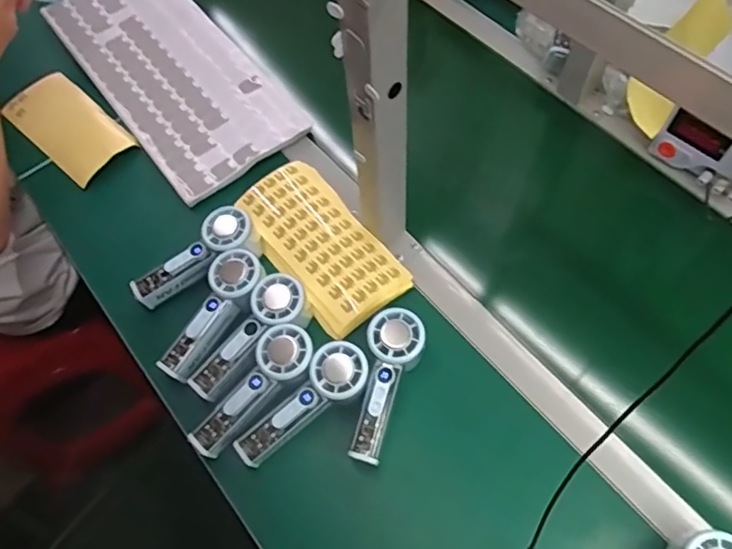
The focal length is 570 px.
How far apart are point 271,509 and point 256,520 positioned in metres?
0.018

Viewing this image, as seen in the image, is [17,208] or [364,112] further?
[17,208]

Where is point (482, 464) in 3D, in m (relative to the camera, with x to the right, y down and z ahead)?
(0.119, 0.193, 0.577)

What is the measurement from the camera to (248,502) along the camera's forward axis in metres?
0.589

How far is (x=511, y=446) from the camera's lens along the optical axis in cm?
57.2

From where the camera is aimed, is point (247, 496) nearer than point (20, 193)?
Yes

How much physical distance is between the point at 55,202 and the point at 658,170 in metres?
0.810

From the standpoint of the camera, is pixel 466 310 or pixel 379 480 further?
pixel 466 310

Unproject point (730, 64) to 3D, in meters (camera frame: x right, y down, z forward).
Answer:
(0.386, -0.222, 0.600)

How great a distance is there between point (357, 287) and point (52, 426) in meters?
1.129

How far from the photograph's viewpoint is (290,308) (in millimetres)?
598

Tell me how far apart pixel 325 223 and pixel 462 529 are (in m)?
0.369

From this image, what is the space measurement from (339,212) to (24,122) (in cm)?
50.7

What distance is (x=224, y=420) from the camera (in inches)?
22.45

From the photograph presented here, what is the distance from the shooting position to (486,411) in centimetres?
58.9

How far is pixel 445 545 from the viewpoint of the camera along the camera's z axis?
0.559m

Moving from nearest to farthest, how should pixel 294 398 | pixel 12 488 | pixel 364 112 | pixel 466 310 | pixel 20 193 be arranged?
pixel 364 112 < pixel 294 398 < pixel 466 310 < pixel 20 193 < pixel 12 488

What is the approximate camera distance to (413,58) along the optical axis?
102.2 centimetres

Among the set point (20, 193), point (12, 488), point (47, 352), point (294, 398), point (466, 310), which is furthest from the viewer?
point (12, 488)

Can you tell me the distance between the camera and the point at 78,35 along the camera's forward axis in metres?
0.880

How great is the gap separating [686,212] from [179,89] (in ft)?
2.331

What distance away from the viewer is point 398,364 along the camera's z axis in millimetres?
575

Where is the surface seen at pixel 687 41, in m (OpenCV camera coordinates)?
(0.383, -0.278, 0.675)
